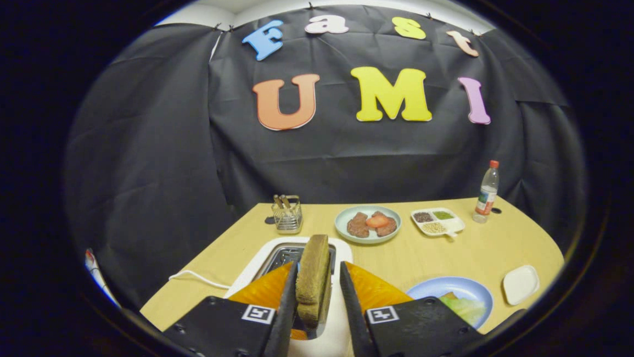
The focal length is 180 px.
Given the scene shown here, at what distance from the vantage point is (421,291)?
21.4 centimetres

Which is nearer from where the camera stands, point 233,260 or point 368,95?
point 233,260

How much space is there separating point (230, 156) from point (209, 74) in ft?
1.956

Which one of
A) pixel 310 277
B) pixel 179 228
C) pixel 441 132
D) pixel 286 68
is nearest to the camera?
pixel 310 277

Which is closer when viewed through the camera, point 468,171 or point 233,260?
point 233,260

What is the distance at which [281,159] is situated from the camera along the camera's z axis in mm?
824

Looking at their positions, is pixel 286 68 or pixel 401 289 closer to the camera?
pixel 401 289

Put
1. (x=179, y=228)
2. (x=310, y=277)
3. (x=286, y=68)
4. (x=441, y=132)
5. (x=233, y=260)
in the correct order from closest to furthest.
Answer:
1. (x=310, y=277)
2. (x=233, y=260)
3. (x=179, y=228)
4. (x=441, y=132)
5. (x=286, y=68)

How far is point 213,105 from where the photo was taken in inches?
29.07

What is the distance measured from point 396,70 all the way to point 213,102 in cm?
93.9

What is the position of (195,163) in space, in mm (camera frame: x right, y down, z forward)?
(-593, -92, 703)

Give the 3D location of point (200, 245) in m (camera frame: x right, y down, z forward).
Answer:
(-0.598, 0.377, 0.683)

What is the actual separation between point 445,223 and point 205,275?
2.338ft

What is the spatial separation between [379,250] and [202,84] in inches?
45.16

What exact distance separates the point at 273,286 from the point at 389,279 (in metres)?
0.314

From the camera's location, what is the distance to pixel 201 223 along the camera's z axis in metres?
0.713

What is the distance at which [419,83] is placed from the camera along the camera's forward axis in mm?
610

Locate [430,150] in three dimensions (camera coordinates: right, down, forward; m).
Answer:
(0.524, -0.156, 0.690)

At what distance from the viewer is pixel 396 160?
0.737m

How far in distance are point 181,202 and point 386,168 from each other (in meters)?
0.964

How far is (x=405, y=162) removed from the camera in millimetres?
730

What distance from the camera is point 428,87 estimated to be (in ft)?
1.981

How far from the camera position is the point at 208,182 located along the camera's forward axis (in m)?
0.778
